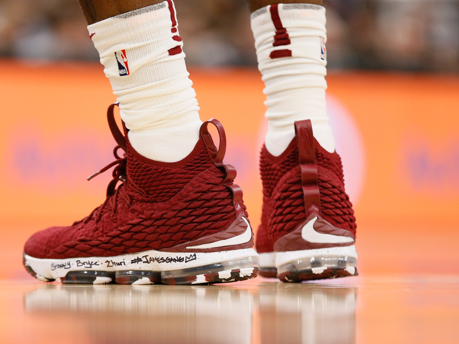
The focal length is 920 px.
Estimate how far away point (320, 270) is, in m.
1.279
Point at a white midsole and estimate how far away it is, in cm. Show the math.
Location: (132, 261)
Endpoints: (28, 265), (257, 256)
Apparent span = sqrt((257 - 28)**2 + (265 - 256)**2) = 229 px
Actual span ~ 31.4 cm
Depth = focal length * actual span / apparent span = 920 * 31.4 / 229 = 126.1 cm
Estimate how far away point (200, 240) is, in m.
1.230
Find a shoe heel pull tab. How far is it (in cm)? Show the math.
Location: (308, 166)
Endpoints: (302, 120), (313, 212)
Apparent span = sqrt((313 - 302)**2 + (212 - 120)**2) = 93 px
Actual span ~ 13.4 cm
Depth = focal length * actual span / apparent span = 920 * 13.4 / 93 = 132.6 cm
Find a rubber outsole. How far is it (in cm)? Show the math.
Location: (133, 276)
Endpoints: (28, 270), (258, 267)
Apparent span = sqrt((258 - 28)**2 + (270 - 267)**2) = 230 px
Actual span ~ 31.0 cm
Depth = focal length * actual span / apparent span = 920 * 31.0 / 230 = 124.0 cm
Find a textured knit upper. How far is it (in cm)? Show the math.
Location: (146, 210)
Endpoints: (28, 254), (223, 185)
Apparent span = sqrt((223 - 28)**2 + (254 - 185)**2) = 207 px
Actual span ~ 28.3 cm
Depth = focal length * actual span / apparent span = 920 * 28.3 / 207 = 125.8 cm
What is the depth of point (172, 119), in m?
1.264
